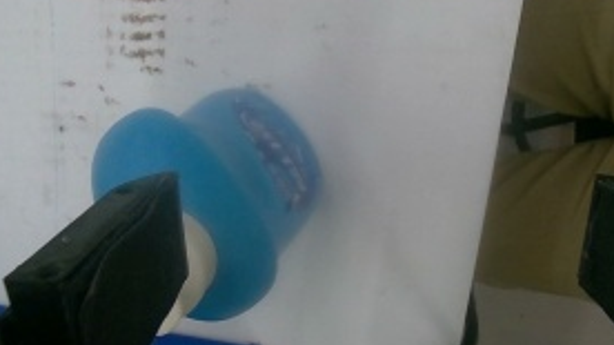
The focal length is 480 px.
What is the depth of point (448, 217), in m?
0.33
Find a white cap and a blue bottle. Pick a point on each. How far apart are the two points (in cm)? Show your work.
White cap: at (201, 248), depth ~ 14.4 cm
Blue bottle: at (241, 210), depth ~ 16.8 cm
Offset in the image plane ~ 1.2 cm
Depth offset = 16.8 - 14.4 = 2.4 cm
Distance = sqrt(offset in the image plane**2 + depth offset**2) = sqrt(1.2**2 + 2.4**2) = 2.7 cm
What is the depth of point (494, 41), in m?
0.30
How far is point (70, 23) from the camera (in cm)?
31.8
